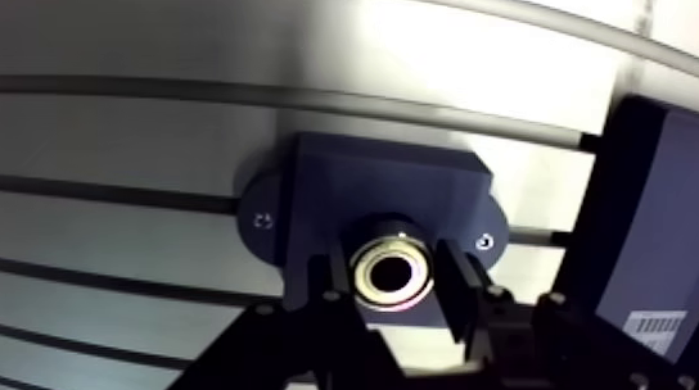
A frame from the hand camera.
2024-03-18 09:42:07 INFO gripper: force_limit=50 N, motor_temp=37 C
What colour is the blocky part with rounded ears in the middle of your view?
It is dark blue.

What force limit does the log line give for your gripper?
The log gives a force limit of 50 N.

Which is nearer in depth, pixel (368,253) or pixel (79,311)?
Pixel (368,253)

Tell me whether pixel (145,271) is closer to the camera than the bearing located at (391,273). (Y/N)
N

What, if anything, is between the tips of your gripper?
A shiny metal ring that looks like a bearing is between my fingertips.

At what distance from the camera does the dark blue-grey housing located at (406,186) appear? Roughly is fine.
About 18 centimetres

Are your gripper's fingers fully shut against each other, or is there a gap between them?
There is a gap between my fingers, so the gripper isn't fully shut.

